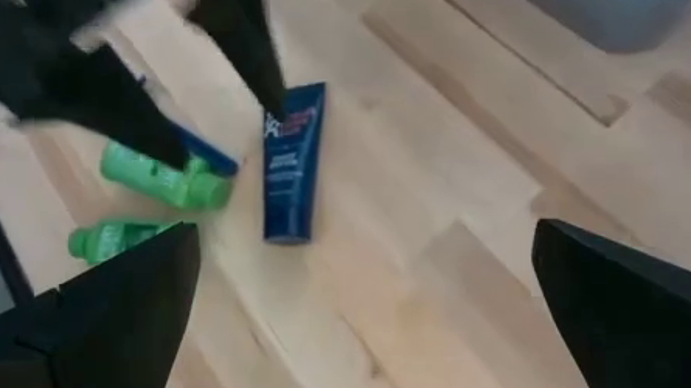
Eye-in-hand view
Prompt: What depth would a depth sensor at the camera report for point column 645, row 146?
Response: ~258 millimeters

Prompt: What's the depth to the tube?
Response: ~303 millimeters

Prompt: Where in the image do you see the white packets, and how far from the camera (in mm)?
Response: I'd need a view that shows the white packets, and this one doesn't.

Prompt: distance from point column 432, row 134 to point column 373, row 214?
Response: ~59 millimeters

